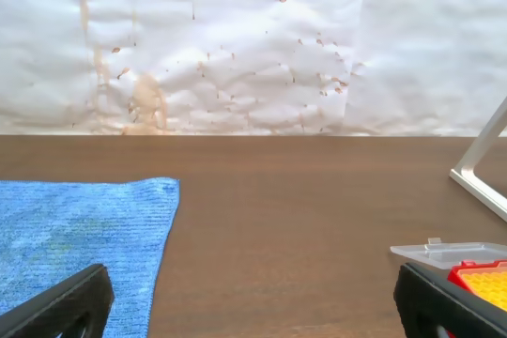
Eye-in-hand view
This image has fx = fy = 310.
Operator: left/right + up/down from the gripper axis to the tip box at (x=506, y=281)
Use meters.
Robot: right by 0.204 m, then down by 0.116 m
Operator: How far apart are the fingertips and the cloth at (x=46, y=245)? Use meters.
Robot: 0.330 m
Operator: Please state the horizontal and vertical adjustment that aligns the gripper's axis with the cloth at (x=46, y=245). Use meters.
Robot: left by 0.234 m, then down by 0.150 m
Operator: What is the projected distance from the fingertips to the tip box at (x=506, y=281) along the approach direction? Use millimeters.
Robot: 122 mm
